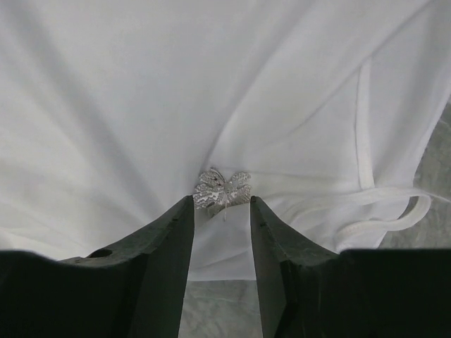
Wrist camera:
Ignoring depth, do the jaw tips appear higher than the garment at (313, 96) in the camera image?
no
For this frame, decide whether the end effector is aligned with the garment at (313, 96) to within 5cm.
no
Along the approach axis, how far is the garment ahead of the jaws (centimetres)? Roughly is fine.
5cm
